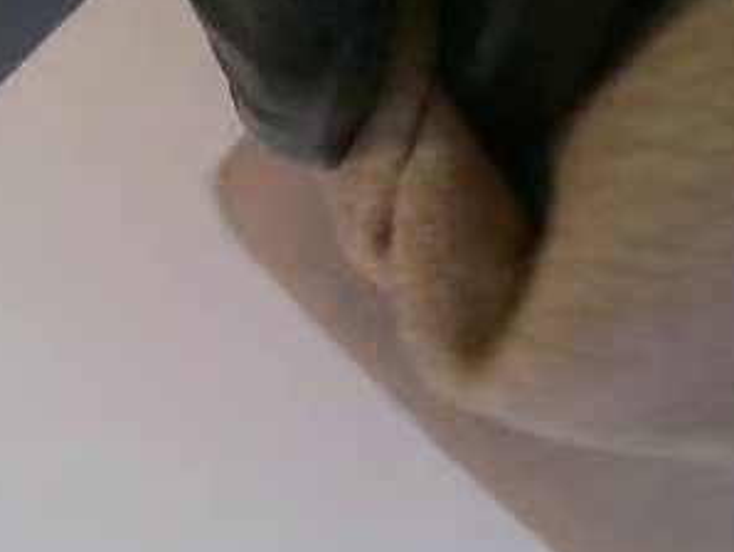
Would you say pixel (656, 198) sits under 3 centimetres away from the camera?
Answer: No
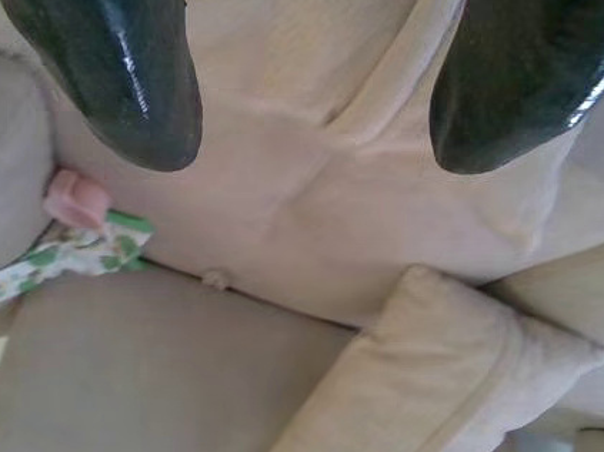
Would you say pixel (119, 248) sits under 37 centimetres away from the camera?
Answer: No
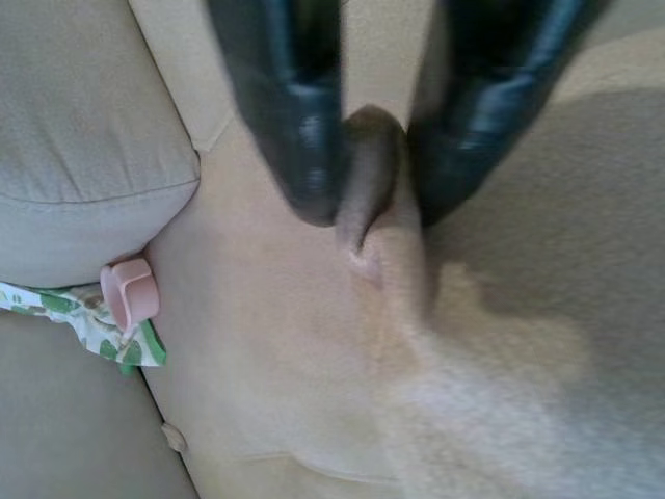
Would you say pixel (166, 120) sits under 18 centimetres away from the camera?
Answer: No
